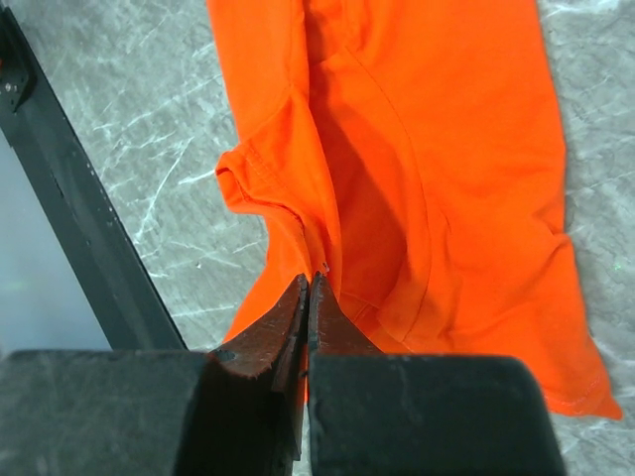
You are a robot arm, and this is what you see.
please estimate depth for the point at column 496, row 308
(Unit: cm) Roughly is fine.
About 23 cm
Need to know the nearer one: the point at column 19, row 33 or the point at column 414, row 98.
The point at column 414, row 98
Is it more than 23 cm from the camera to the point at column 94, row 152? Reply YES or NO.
YES
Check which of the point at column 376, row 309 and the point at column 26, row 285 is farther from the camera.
The point at column 26, row 285
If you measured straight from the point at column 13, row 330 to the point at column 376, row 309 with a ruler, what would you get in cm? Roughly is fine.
About 62 cm
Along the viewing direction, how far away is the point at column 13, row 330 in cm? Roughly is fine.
About 60 cm
